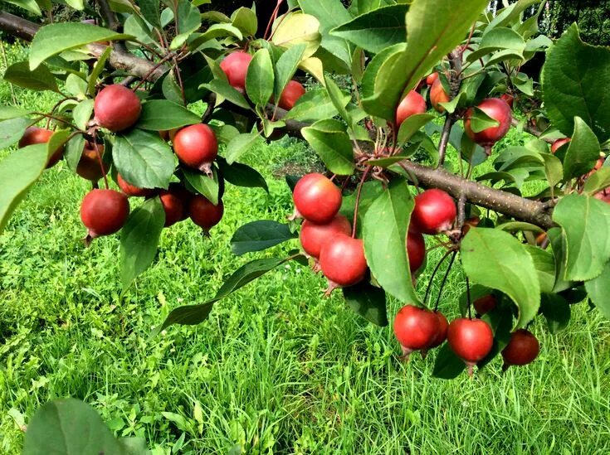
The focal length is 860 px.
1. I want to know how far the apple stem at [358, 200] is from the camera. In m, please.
0.527 m
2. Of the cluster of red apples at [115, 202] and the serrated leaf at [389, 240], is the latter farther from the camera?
Nope
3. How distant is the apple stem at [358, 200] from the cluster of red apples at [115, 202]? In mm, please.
157 mm
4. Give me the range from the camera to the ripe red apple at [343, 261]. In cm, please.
48.8 cm
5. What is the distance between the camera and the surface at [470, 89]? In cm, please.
57.5 cm
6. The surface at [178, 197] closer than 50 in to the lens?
Yep
